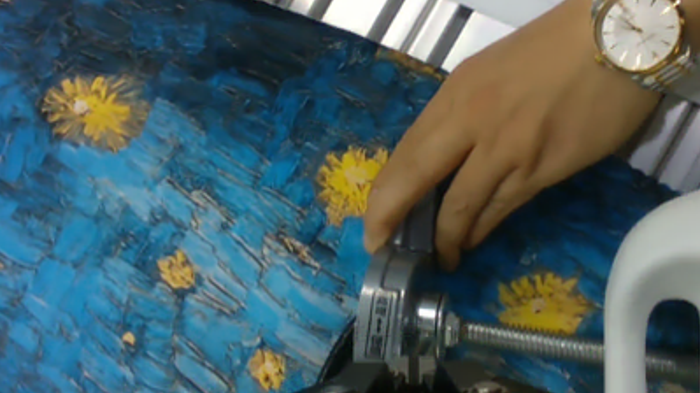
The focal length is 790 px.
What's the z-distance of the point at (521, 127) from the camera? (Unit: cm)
37.2 centimeters
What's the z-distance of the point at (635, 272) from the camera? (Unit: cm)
33.2 centimeters
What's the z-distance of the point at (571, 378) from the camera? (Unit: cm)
41.4 centimeters
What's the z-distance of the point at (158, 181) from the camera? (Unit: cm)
48.9 centimeters
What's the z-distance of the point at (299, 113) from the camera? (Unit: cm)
47.1 centimeters
